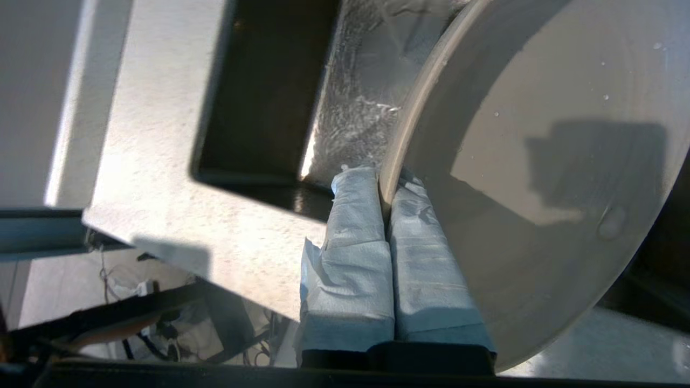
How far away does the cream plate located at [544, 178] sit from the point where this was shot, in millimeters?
I'd say 169 mm.

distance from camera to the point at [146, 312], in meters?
Maybe 1.067 m.

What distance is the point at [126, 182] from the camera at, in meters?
It's 0.440 m away.

